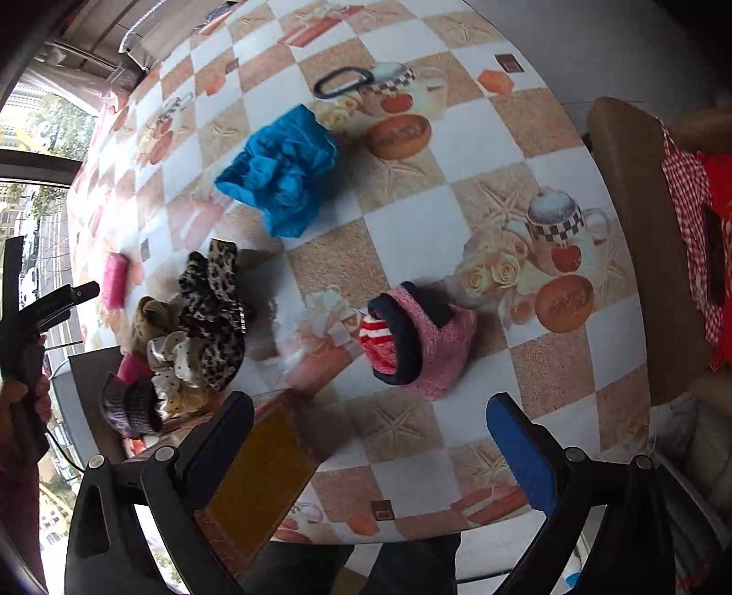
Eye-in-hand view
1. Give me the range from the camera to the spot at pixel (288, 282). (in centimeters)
About 21.3 cm.
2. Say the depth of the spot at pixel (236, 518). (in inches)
Its depth is about 4.6 in.
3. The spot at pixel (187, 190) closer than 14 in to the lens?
yes
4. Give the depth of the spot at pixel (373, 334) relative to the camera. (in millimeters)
The camera is 174 mm from the spot at pixel (373, 334).
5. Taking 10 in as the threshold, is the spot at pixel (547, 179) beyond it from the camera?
no
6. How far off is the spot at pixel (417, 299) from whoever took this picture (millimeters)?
Somewhere near 171 mm.
